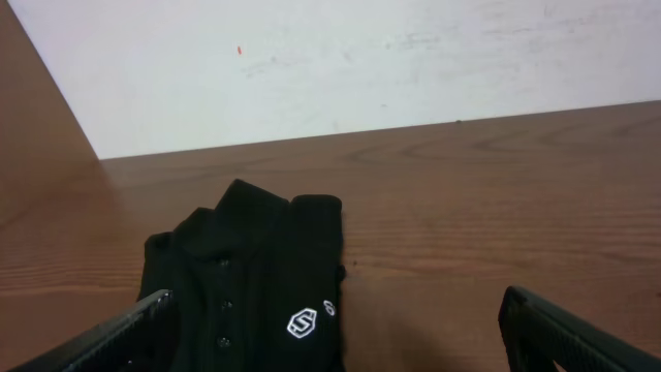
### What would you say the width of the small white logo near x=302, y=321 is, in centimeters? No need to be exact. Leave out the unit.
2

